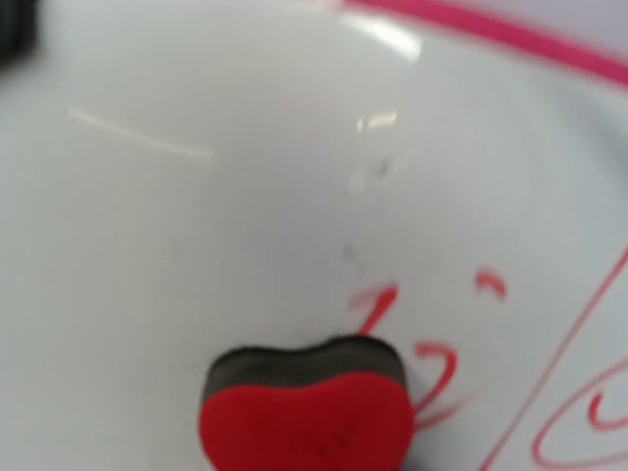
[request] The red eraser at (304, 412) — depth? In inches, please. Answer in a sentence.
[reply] The red eraser at (304, 412) has a depth from the camera of 3.3 inches.
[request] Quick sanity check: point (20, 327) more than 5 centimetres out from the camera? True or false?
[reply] True.
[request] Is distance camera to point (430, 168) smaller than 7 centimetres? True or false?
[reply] False.
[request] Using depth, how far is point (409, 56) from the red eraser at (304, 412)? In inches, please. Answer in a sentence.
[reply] The Euclidean distance from point (409, 56) to the red eraser at (304, 412) measures 2.5 inches.
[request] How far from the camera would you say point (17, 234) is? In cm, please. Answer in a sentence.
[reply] Looking through the camera, point (17, 234) is about 8.6 centimetres away.
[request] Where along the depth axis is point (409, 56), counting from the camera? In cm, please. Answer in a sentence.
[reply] The camera sees point (409, 56) at a depth of 8.3 centimetres.
